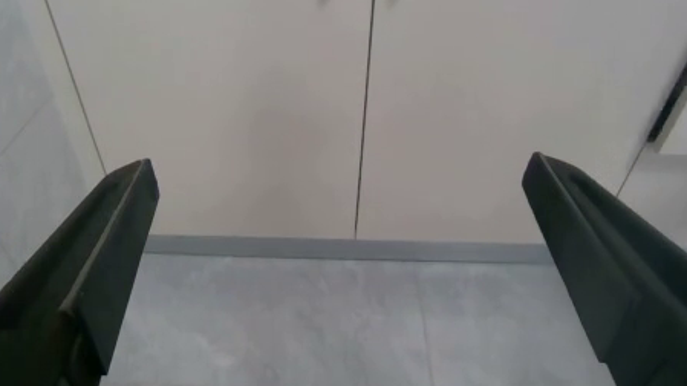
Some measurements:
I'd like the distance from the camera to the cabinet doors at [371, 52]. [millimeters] approximately 655 millimeters
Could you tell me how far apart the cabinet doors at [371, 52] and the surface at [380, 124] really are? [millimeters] approximately 115 millimeters
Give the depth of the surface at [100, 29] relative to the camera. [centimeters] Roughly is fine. approximately 62 centimeters
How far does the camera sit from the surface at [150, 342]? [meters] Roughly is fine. approximately 0.86 meters
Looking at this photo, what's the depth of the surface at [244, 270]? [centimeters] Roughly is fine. approximately 100 centimeters
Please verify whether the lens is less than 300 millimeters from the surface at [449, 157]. no
